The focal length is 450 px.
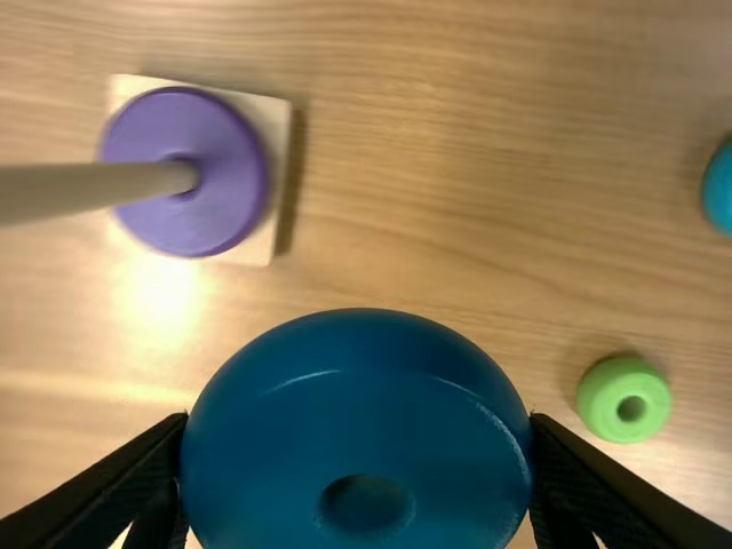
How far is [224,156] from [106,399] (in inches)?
7.00

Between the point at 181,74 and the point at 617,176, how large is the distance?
23.7cm

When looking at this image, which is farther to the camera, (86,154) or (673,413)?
(673,413)

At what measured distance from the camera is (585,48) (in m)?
0.224

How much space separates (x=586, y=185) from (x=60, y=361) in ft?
1.055

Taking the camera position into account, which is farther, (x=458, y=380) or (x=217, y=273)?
(x=217, y=273)

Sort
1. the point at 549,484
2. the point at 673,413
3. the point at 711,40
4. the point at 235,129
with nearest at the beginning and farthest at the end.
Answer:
the point at 549,484 → the point at 235,129 → the point at 711,40 → the point at 673,413

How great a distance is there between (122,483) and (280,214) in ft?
0.626

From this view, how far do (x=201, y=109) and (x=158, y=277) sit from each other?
10.5 cm

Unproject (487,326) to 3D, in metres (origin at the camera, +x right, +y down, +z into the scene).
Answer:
(0.077, 0.030, 0.265)

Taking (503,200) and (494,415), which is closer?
(494,415)

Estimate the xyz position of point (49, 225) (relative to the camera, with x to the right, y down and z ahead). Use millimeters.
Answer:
(-170, -28, 242)

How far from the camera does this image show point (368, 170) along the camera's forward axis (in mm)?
238

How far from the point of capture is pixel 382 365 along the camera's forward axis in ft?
0.225

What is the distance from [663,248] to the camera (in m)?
0.254

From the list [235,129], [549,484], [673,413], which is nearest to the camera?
[549,484]

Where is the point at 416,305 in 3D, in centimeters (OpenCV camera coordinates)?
(3.4, 1.7, 26.0)

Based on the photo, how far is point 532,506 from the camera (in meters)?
0.070

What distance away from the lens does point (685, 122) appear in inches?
9.27

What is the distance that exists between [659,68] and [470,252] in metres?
0.134

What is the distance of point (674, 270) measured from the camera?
258 millimetres

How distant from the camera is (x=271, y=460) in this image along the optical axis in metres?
0.073

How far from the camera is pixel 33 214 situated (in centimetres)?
10.4
